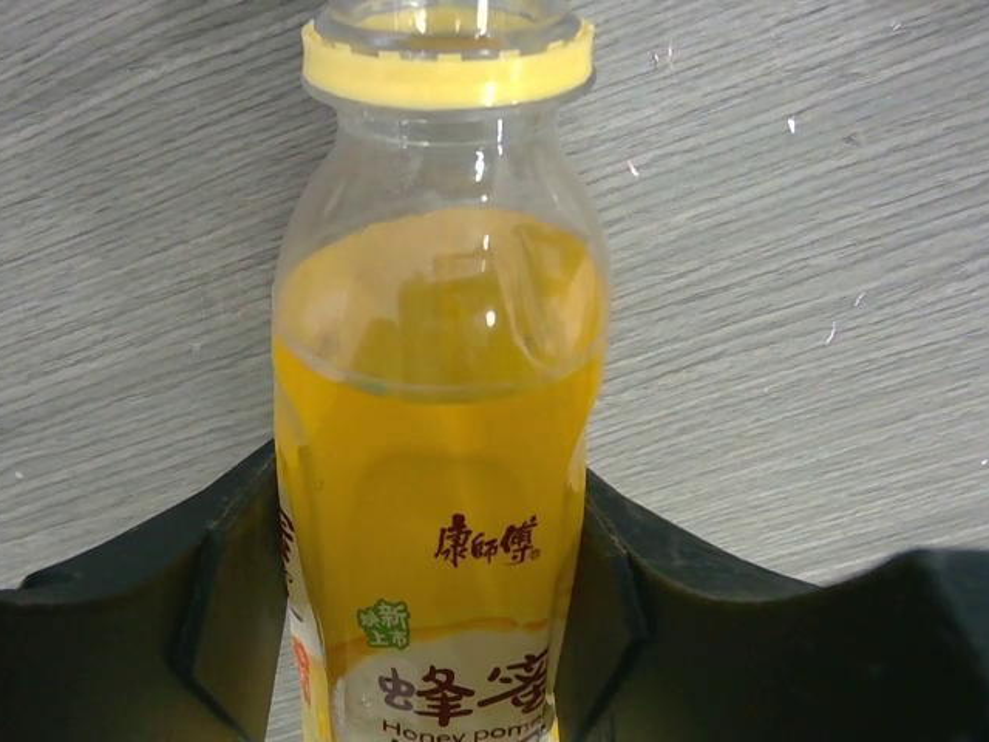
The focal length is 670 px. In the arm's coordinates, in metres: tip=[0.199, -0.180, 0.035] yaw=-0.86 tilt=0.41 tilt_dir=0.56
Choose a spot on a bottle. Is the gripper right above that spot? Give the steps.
Bottle: pixel (444, 282)
Going straight down, the gripper lands at: (409, 454)
Gap right in the picture ≈ 0.002 m
Gap up in the picture ≈ 0.053 m
Picture right, in the arm's axes = (cos(yaw), sin(yaw)) = (cos(-0.86), sin(-0.86)) = (0.652, -0.758)
Picture up, in the arm's axes = (-sin(yaw), cos(yaw)) = (0.758, 0.652)
Move = gap right × picture right + gap up × picture up = 0.002 × (0.652, -0.758) + 0.053 × (0.758, 0.652) = (0.041, 0.033) m
New position = tip + move = (0.199, -0.180) + (0.041, 0.033) = (0.240, -0.147) m
Distance to move = √(0.041² + 0.033²) = 0.053 m
Lined up (within 0.02 m)? 0.053 ≥ 0.02, so no
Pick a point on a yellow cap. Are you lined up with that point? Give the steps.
Yellow cap: pixel (439, 81)
Going straight down, the gripper lands at: (409, 454)
Gap right in the picture ≈ 0.003 m
Gap up in the picture ≈ 0.078 m
Picture right, in the arm's axes = (cos(yaw), sin(yaw)) = (cos(-0.86), sin(-0.86)) = (0.652, -0.758)
Picture up, in the arm's axes = (-sin(yaw), cos(yaw)) = (0.758, 0.652)
Move = gap right × picture right + gap up × picture up = 0.003 × (0.652, -0.758) + 0.078 × (0.758, 0.652) = (0.061, 0.049) m
New position = tip + move = (0.199, -0.180) + (0.061, 0.049) = (0.260, -0.131) m
Distance to move = √(0.061² + 0.049²) = 0.078 m
Lined up (within 0.02 m)? 0.078 ≥ 0.02, so no
